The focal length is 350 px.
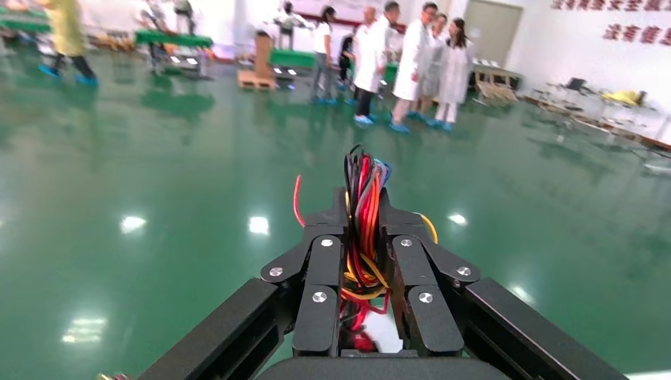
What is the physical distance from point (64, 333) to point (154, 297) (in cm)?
33.9

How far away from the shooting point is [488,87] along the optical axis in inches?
211.91

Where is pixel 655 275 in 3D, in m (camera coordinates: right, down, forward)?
(2.089, 0.535, 2.250)

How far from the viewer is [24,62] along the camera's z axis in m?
3.814

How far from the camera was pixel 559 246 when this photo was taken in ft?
7.757

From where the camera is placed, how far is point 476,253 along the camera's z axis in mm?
2176

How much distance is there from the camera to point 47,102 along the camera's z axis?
3.057 meters

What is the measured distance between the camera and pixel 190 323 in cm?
149.8

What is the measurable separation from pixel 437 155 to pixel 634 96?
317.9cm

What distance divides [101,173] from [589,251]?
3373 millimetres

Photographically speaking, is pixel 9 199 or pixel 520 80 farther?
pixel 520 80

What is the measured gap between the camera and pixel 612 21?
4.527 m

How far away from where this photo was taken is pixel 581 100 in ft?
16.246

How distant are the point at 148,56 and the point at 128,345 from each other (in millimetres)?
4268

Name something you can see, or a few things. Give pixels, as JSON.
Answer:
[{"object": "white-coated people", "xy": [411, 59]}]

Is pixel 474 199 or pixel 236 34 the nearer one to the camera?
pixel 474 199

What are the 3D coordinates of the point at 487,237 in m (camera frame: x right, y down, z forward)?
(1.008, 0.298, 2.329)

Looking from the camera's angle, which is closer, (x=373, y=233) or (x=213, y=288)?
(x=373, y=233)
